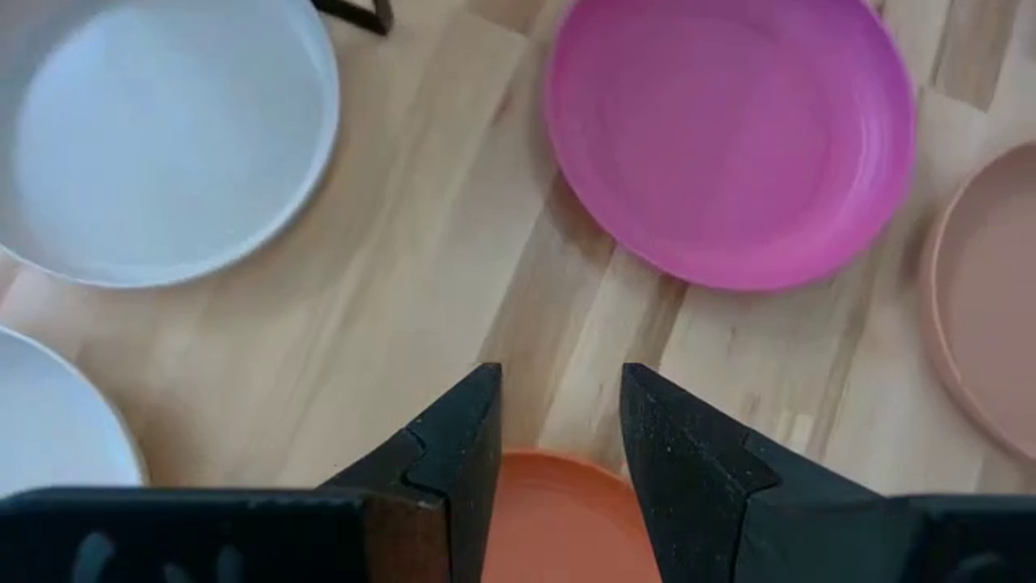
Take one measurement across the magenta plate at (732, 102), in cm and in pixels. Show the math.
True size ≈ 19.0 cm
Edges: (554, 144), (912, 144)
Size in the image = 912 - 554 = 358 px
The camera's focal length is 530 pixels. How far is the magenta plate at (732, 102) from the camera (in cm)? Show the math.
Distance from the camera = focal length × true size / size in the image = 530 × 19.0 / 358 = 28.1 cm
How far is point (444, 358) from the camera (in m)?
0.265
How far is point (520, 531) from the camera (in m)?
0.251
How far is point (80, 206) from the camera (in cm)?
26.1
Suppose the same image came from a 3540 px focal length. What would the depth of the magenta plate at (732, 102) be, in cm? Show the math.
Distance from the camera = focal length × true size / size in the image = 3540 × 19.0 / 358 = 187.9 cm
